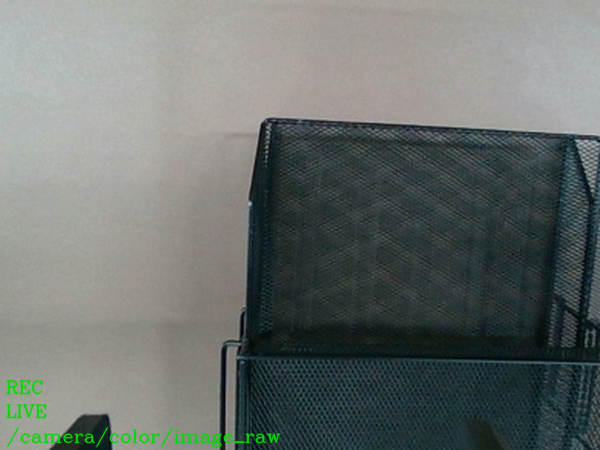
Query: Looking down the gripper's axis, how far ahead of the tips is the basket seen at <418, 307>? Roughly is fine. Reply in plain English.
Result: The basket seen at <418, 307> lies ahead of the gripper tips, along the gripper axis, by 33 cm.
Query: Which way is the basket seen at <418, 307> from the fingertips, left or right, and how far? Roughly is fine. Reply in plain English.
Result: The side-to-side move that centers the gripper on the basket seen at <418, 307> is 9 cm right.
